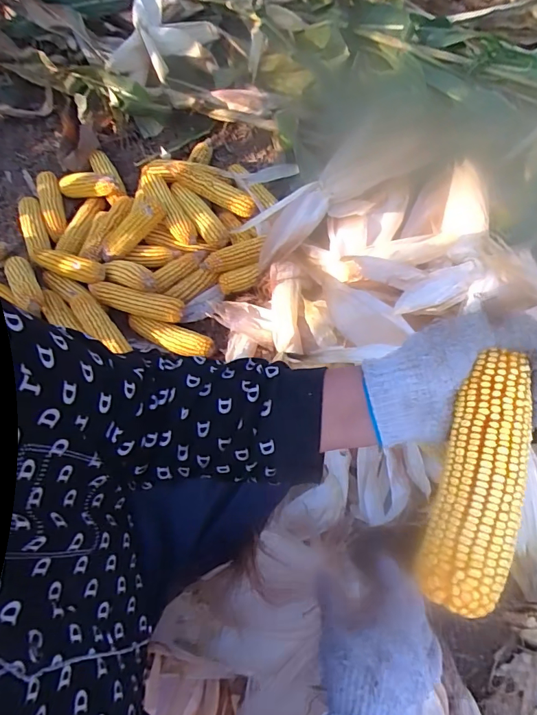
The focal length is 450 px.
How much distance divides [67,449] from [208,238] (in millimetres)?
786

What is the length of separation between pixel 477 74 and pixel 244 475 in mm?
1045

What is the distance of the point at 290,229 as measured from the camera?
94.0cm

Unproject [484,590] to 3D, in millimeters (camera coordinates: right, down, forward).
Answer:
(144, 155, 300)

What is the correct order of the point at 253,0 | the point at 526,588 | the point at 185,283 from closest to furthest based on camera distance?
the point at 526,588
the point at 185,283
the point at 253,0

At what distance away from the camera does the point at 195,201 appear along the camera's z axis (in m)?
1.05

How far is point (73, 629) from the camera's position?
29.9 cm

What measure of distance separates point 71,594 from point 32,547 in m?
0.07

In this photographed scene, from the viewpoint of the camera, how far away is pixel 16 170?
1.21 m

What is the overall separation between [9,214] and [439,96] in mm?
1090

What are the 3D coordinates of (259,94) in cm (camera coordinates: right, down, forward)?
(-2.1, -64.7, 110.8)

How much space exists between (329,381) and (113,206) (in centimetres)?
95.6

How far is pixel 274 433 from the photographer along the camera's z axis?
1.166 ft

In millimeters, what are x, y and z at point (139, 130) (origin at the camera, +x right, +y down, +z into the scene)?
(-354, -623, 1236)

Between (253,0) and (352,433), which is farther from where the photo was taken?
(253,0)

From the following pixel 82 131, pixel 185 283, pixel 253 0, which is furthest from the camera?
pixel 82 131

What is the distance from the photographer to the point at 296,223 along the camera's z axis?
0.93 m

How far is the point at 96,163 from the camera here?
117.3cm

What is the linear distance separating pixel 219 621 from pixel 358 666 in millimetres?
201

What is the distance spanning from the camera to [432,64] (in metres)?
1.04

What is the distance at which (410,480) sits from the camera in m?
0.73

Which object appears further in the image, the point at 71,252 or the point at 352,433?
the point at 71,252

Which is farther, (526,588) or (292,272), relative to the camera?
(292,272)
